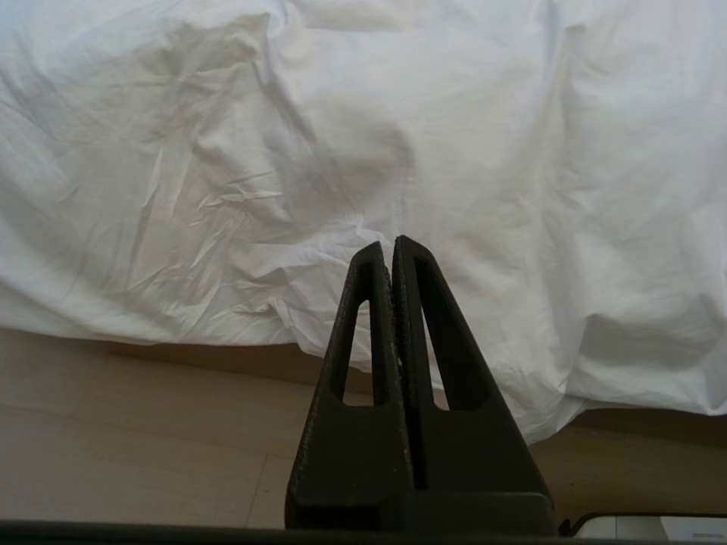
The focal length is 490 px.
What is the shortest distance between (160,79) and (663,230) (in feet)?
1.271

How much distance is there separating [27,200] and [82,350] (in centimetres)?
52.7

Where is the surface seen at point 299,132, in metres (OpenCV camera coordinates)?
(-0.049, -0.106, 0.375)

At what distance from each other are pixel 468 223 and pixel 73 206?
34.6cm

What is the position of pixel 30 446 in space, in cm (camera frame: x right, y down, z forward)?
(-52.4, 27.3, 75.3)

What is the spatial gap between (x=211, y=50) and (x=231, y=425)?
1.924 feet

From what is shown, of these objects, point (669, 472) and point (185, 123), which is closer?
point (185, 123)

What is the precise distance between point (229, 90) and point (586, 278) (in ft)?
1.009

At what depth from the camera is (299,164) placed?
0.387m

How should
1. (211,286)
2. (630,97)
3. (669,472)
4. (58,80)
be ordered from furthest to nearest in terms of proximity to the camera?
(669,472) > (211,286) > (58,80) > (630,97)

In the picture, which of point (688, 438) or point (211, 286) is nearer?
point (211, 286)

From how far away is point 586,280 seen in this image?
13.85 inches

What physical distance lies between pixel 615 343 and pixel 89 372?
32.47 inches

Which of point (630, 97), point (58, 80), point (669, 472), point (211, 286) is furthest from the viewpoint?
point (669, 472)

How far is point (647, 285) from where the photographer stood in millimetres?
350

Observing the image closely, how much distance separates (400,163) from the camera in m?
0.350

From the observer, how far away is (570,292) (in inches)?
14.07

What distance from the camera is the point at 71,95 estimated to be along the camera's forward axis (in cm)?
39.5

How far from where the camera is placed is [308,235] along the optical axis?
0.416m

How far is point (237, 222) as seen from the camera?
44.9 cm

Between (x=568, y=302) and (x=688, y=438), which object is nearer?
(x=568, y=302)

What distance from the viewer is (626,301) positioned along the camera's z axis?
35.2 cm

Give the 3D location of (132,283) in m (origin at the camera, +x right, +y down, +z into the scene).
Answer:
(-0.225, 0.011, 0.473)
